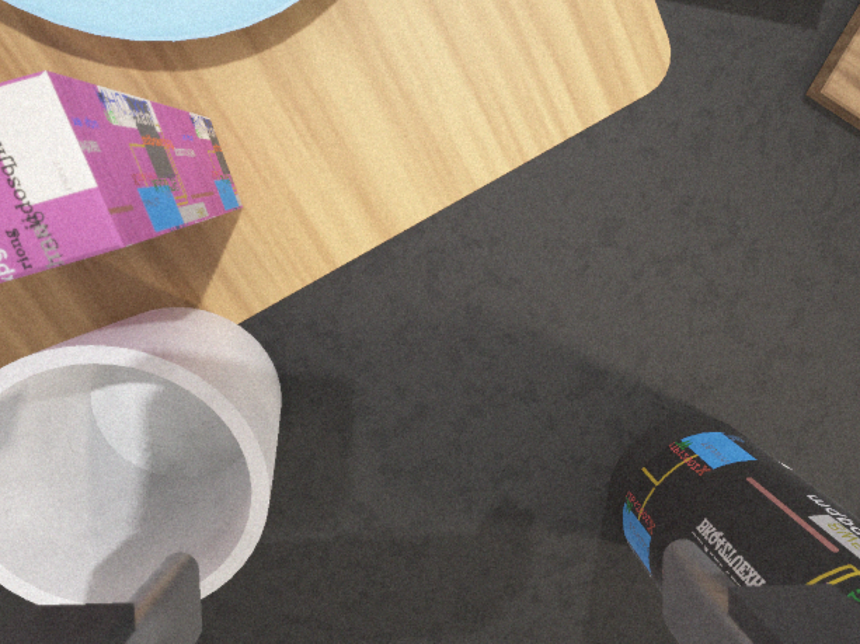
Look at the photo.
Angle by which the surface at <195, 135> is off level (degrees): 90°
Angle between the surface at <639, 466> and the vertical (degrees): 1°
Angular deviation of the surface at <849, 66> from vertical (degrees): 89°
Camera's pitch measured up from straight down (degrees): 18°
